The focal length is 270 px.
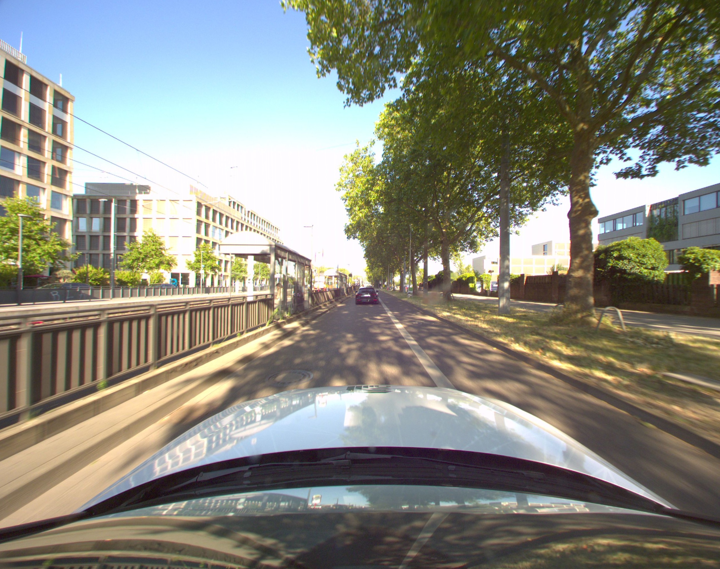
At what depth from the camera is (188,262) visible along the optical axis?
47074 mm

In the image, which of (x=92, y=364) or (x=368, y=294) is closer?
(x=92, y=364)

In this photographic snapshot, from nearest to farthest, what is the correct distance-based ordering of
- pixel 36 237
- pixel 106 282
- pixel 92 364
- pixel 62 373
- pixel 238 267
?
pixel 62 373 → pixel 92 364 → pixel 36 237 → pixel 106 282 → pixel 238 267

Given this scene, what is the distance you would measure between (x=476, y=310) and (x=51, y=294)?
23918 millimetres

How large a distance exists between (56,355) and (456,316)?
1124 centimetres

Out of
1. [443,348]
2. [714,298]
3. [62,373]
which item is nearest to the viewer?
[62,373]

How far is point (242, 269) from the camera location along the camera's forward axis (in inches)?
2393

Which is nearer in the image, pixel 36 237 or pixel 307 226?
pixel 307 226

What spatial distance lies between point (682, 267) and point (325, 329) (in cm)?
1712

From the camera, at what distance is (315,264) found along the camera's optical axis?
59.5 feet

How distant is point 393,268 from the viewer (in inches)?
2685

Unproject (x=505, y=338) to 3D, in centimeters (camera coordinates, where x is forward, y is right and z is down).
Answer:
(685, 357, 139)

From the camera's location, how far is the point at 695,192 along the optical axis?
1607 inches

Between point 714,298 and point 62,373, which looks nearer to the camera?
point 62,373

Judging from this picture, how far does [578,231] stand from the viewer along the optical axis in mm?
8369

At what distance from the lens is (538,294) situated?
24.2 metres

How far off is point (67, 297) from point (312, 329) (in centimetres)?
1744

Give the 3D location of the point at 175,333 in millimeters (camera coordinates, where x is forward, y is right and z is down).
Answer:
(4318, -3043, 795)

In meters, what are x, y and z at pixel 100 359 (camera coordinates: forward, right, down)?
(3.14, -3.09, 0.89)

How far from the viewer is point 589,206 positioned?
8227 millimetres

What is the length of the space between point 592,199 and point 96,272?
2008 inches

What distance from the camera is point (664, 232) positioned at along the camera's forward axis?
45.0m

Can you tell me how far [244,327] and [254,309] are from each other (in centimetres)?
69
